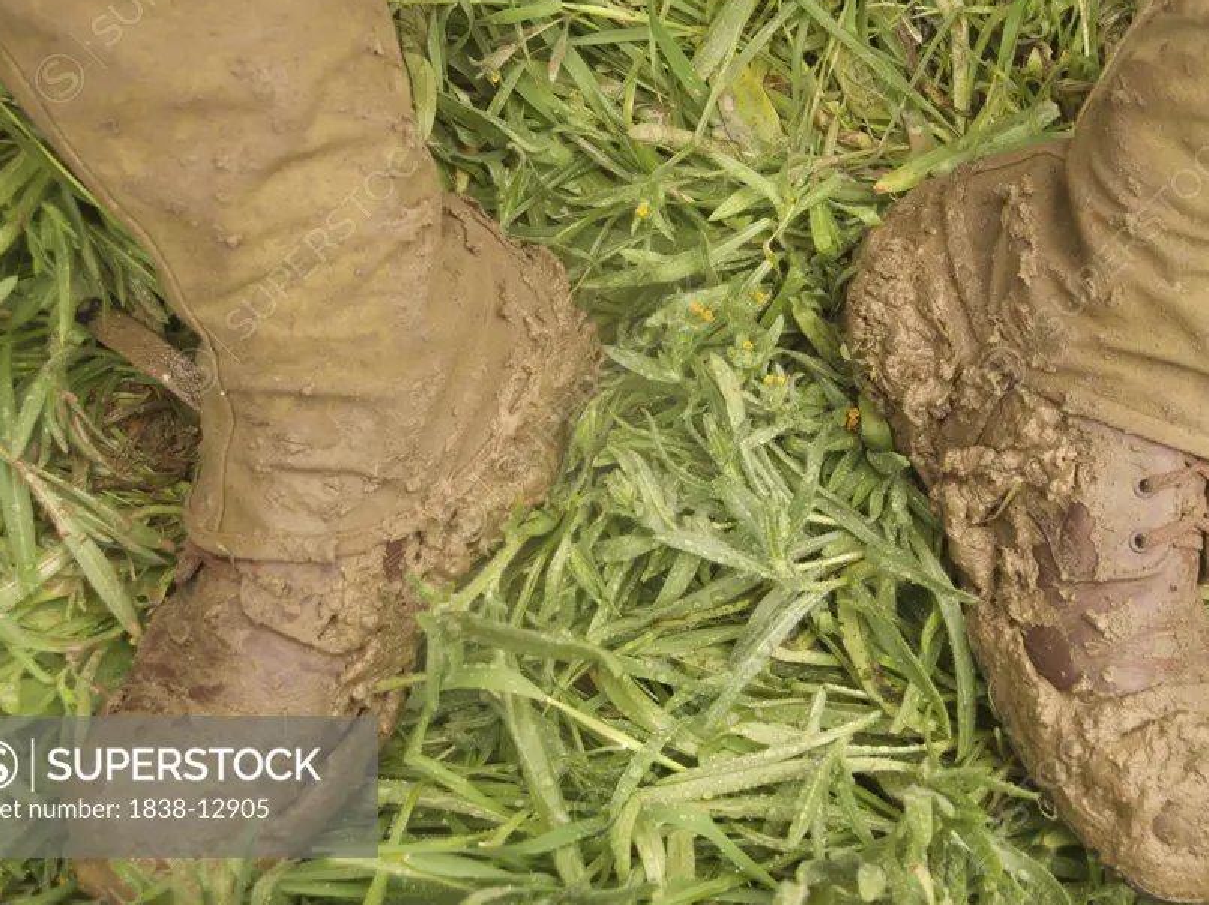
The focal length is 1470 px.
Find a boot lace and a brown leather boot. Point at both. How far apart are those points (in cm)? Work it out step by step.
Boot lace: pixel (1190, 520), depth ≈ 58.0 cm
Brown leather boot: pixel (1064, 554), depth ≈ 57.2 cm
Difference across the image ≈ 5.3 cm
Depth difference = 58.0 − 57.2 = 0.8 cm
Total distance = √(difference across the image² + depth difference²) = √(5.3² + 0.8²) = 5.4 cm
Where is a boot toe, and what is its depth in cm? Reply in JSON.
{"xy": [1191, 808], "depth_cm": 55.3}
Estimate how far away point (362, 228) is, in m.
0.52
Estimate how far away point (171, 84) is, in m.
0.47
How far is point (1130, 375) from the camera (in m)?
0.56
